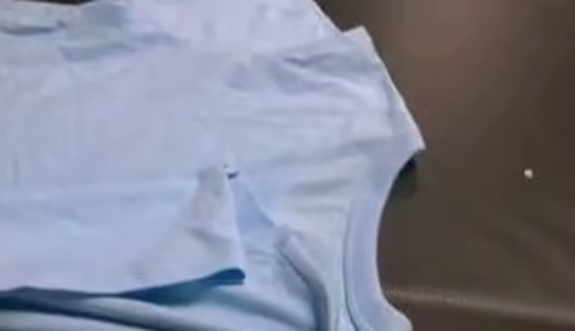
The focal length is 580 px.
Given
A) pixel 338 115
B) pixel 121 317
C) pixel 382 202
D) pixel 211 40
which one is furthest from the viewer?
pixel 211 40

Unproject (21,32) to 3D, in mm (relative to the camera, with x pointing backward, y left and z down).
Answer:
(-454, 203, -101)

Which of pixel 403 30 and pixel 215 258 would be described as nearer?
pixel 215 258

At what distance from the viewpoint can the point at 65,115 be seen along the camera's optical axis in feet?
1.220

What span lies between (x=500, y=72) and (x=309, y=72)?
0.483ft

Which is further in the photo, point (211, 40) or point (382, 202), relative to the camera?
point (211, 40)

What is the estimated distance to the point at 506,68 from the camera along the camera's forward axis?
0.432 m

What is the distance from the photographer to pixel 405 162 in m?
0.336

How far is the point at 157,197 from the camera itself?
31.1 centimetres

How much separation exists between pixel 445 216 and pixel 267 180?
0.332ft

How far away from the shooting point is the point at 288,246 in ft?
0.919

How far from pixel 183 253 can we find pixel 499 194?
7.18 inches

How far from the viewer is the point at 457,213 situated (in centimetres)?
31.7

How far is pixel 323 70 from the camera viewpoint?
40.7 cm

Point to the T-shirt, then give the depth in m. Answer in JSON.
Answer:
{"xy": [56, 147], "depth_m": 0.348}

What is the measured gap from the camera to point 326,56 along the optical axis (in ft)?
1.359

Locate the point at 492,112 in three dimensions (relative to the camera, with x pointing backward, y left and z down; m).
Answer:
(-0.391, -0.140, -0.036)

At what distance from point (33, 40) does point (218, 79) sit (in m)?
0.154
